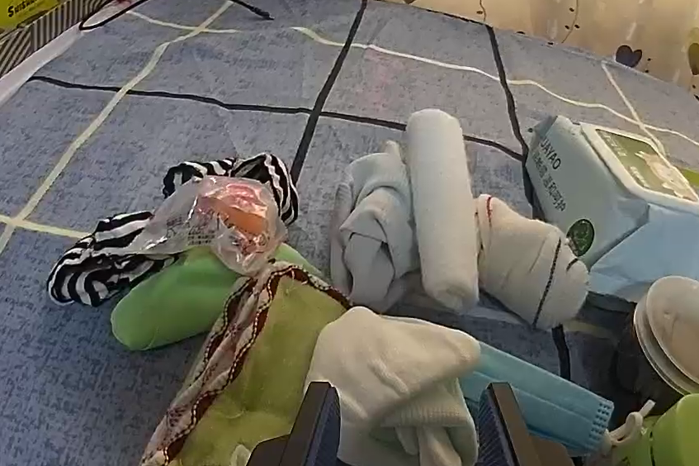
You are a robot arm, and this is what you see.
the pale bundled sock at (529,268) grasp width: 0.05 meters.
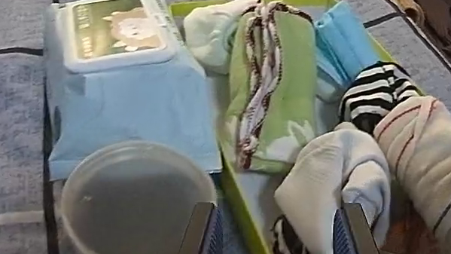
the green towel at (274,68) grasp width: 0.05 meters.
